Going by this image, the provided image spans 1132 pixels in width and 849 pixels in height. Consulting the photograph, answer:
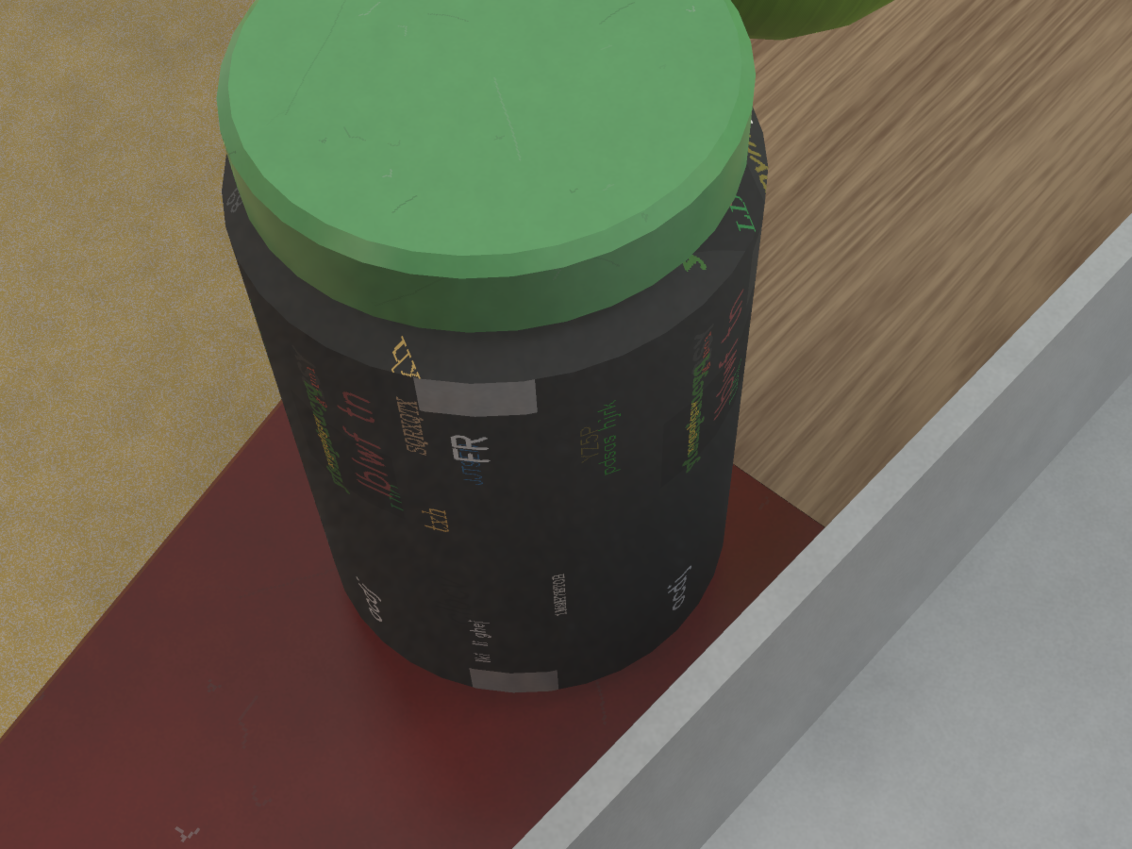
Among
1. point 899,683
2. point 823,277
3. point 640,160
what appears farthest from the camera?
point 823,277

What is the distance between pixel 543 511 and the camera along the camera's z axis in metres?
0.228

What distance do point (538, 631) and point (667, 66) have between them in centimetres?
10.5

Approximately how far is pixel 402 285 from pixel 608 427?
1.61 inches

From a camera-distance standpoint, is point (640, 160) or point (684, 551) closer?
point (640, 160)

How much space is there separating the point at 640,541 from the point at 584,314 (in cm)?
6.2

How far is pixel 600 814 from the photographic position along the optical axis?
0.199m

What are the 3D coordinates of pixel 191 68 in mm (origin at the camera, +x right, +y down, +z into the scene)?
(-337, -320, 1348)

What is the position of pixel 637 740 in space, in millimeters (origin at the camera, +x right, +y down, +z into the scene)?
(10, 43, 204)

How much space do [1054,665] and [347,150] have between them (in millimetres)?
172

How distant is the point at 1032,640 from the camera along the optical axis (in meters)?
0.289

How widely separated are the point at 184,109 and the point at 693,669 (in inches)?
47.46

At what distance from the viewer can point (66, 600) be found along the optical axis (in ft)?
3.451

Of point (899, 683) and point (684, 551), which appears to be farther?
point (899, 683)

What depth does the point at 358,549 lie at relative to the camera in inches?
10.14

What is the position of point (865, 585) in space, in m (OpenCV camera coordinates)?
(0.048, 0.026, 0.242)

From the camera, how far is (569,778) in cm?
27.9

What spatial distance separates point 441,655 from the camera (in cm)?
27.6

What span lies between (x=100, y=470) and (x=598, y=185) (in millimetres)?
987

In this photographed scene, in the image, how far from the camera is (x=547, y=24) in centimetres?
20.8

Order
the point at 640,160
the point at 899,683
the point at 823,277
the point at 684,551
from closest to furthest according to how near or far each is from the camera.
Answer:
the point at 640,160
the point at 684,551
the point at 899,683
the point at 823,277

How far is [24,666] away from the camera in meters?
1.025
